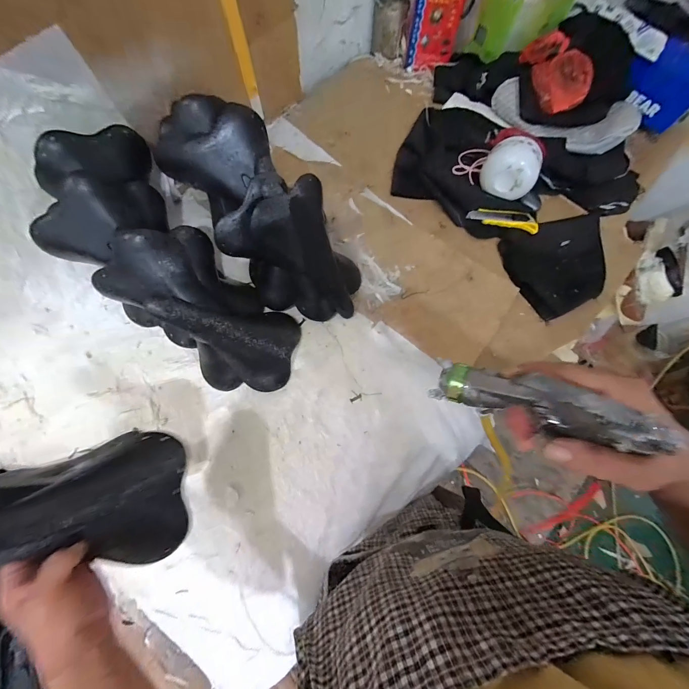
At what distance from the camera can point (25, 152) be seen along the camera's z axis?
48.2cm

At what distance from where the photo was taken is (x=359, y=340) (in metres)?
0.62

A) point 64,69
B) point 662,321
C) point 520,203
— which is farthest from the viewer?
point 662,321

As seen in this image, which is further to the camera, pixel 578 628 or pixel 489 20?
pixel 489 20

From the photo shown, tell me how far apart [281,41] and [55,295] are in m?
0.69

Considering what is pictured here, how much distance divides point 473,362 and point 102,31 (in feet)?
2.64

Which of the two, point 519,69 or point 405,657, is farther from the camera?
point 519,69

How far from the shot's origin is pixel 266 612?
1.611 ft

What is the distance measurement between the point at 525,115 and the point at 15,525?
1.10 m

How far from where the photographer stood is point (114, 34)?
0.48 m

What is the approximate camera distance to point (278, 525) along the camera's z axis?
1.742 ft

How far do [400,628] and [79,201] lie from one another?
24.47 inches

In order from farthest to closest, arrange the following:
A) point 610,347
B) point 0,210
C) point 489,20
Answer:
point 610,347, point 489,20, point 0,210

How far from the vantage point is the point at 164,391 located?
595 mm

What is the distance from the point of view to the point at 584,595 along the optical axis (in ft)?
0.69

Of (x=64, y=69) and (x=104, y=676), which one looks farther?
(x=64, y=69)

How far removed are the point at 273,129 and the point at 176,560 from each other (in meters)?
0.92

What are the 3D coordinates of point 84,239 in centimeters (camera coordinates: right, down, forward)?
(-38.5, -15.5, 46.2)

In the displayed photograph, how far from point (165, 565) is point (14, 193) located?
0.64 m

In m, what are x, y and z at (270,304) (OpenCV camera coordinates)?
(-0.146, -0.079, 0.617)

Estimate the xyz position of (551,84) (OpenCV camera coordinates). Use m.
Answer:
(0.447, -0.562, 0.675)

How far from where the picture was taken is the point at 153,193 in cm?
52.4

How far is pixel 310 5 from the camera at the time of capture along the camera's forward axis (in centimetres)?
70.3
